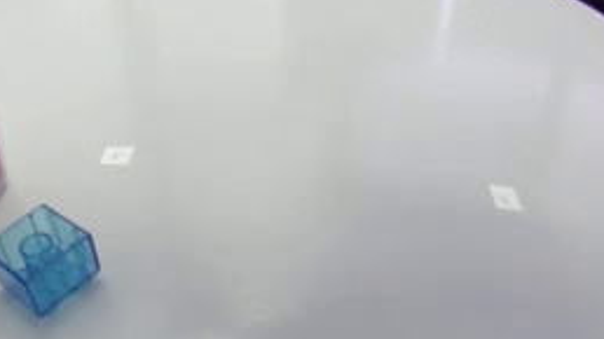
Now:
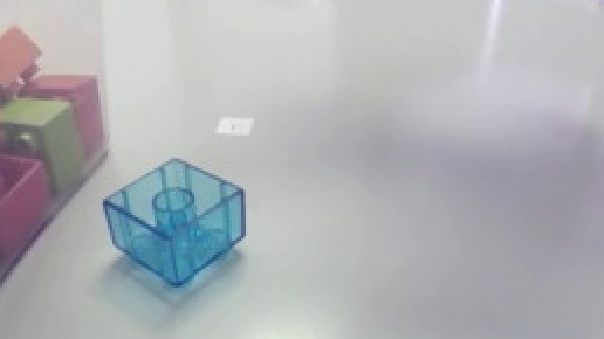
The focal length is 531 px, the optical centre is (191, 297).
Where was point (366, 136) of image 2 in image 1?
[240, 161]
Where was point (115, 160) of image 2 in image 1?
[14, 190]
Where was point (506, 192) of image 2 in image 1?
[365, 214]
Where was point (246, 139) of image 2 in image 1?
[125, 168]
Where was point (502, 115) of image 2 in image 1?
[387, 129]
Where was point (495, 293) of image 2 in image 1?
[323, 317]
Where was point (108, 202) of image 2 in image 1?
out of view
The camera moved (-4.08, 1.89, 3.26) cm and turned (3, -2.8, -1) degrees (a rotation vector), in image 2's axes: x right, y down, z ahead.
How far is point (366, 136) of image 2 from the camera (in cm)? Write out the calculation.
Same point in image 1: (240, 161)
Lens distortion: too large to triangulate
Depth ≈ 21.9 cm
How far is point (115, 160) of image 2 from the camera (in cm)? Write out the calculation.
Same point in image 1: (14, 190)
Lens distortion: too large to triangulate
Depth ≈ 22.2 cm
